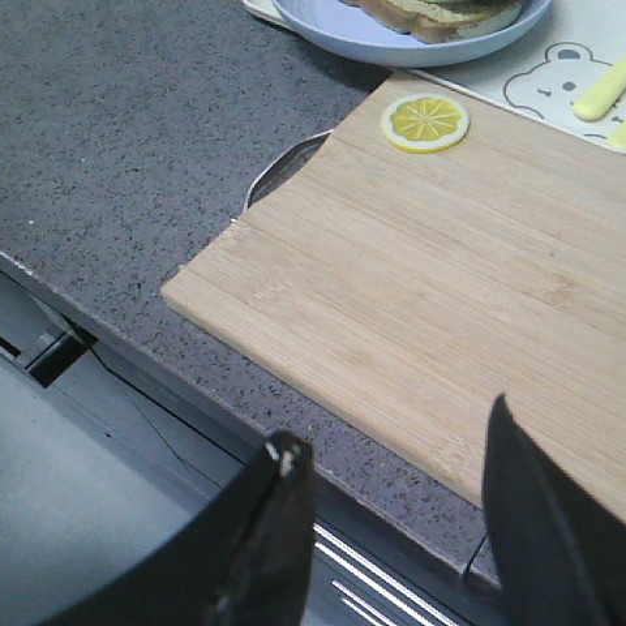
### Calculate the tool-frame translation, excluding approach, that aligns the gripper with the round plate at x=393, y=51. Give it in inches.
right by 0.1; up by 2.9

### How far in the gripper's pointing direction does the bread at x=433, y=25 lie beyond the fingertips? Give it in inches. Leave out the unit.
16.2

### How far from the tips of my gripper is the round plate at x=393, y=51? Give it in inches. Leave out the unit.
15.2

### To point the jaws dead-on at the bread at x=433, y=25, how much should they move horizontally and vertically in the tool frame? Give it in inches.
right by 1.2; up by 3.6

